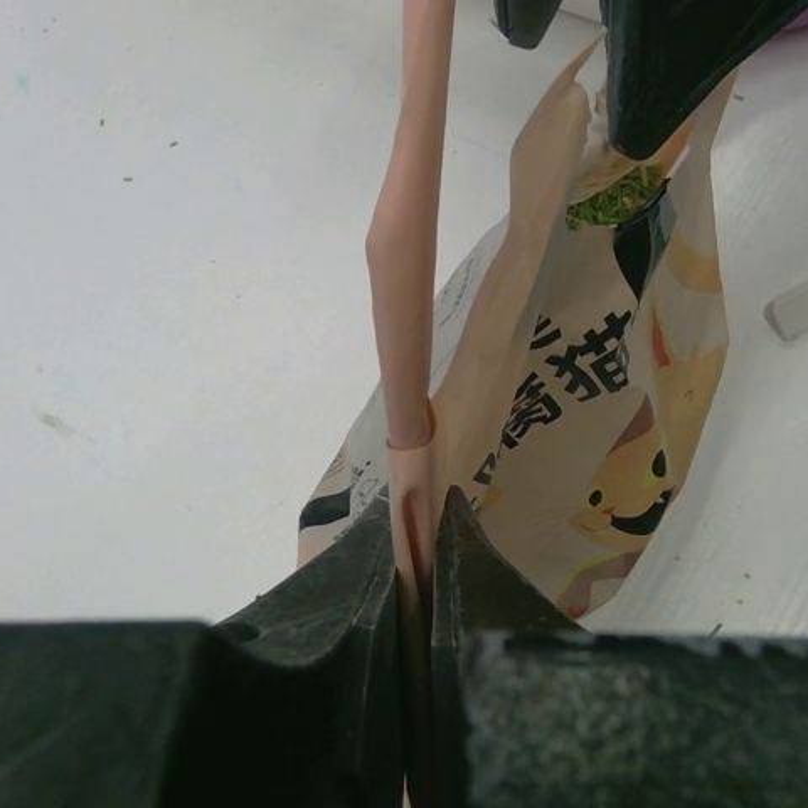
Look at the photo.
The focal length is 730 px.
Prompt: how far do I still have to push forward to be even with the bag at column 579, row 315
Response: 2.6 inches.

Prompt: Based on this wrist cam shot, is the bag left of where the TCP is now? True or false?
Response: False.

